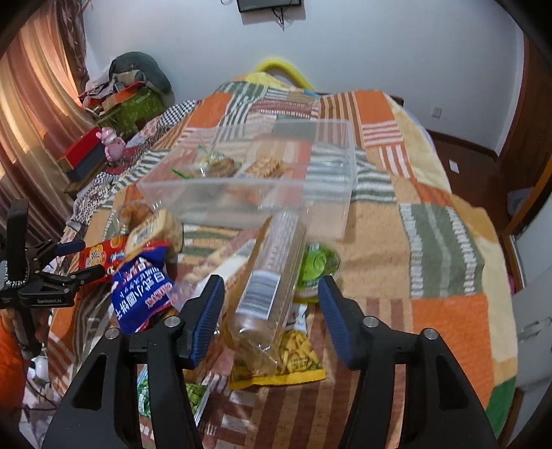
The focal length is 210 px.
- the point at (x=145, y=157) depth from viewpoint: 54.2 cm
- how much farther the point at (x=438, y=254) is than the point at (x=339, y=325): 8.8 cm
- farther from camera (the point at (x=225, y=232) vs the point at (x=244, y=180)): the point at (x=225, y=232)
- farthest of the bed @ (x=449, y=242) and the point at (x=318, y=129): the point at (x=318, y=129)
